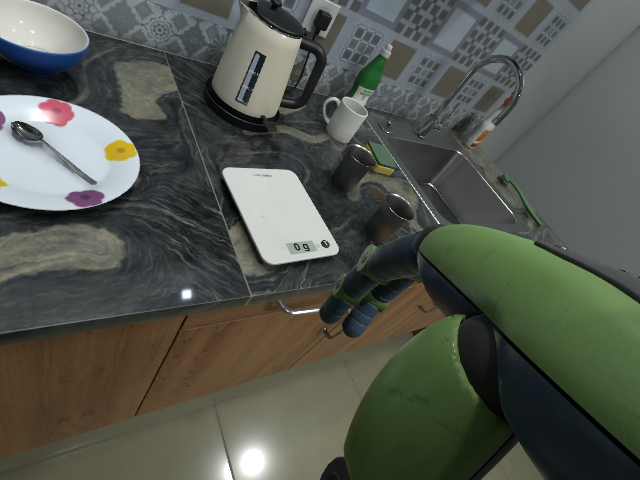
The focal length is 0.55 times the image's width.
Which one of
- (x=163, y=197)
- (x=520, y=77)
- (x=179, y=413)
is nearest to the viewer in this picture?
(x=163, y=197)

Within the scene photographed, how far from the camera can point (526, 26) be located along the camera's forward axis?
4.124ft

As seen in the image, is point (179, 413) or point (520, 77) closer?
point (520, 77)

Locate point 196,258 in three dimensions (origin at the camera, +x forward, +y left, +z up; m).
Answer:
(0.539, 0.184, -0.028)

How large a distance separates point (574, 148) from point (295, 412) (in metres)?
1.742

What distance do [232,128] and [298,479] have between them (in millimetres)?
1149

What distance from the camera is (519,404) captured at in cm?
6.1

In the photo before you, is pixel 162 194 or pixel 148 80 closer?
pixel 162 194

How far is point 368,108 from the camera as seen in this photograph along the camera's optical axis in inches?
49.44

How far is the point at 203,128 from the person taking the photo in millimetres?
738

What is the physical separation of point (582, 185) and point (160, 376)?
75.58 inches

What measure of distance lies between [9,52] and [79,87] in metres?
0.105

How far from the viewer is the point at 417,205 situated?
989mm

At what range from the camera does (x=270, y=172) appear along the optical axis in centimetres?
72.7

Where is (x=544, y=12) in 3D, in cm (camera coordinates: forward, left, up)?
(123.7, -76.8, 77.8)

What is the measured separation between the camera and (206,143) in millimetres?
714

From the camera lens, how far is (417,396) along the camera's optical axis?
7.6cm

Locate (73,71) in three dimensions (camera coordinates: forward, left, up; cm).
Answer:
(65.5, 44.6, 30.5)

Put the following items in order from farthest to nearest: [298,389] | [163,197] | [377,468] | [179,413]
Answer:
[298,389] → [179,413] → [163,197] → [377,468]

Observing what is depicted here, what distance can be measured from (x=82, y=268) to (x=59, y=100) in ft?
1.005

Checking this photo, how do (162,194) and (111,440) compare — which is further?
(111,440)

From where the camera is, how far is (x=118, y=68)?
0.723 meters

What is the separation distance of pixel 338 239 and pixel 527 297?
0.662 meters
